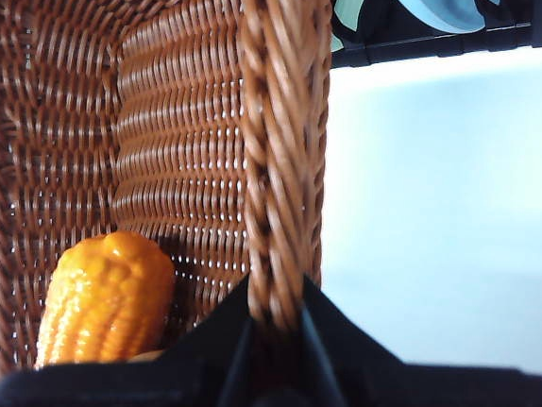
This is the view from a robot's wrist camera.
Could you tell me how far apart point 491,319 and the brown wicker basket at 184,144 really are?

247 mm

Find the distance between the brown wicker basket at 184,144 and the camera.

211 mm

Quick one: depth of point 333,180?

436 mm

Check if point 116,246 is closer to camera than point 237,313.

No

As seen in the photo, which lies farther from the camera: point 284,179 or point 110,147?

Point 110,147

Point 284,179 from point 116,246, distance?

113 mm

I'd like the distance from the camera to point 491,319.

303 mm

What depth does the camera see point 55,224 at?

236 mm

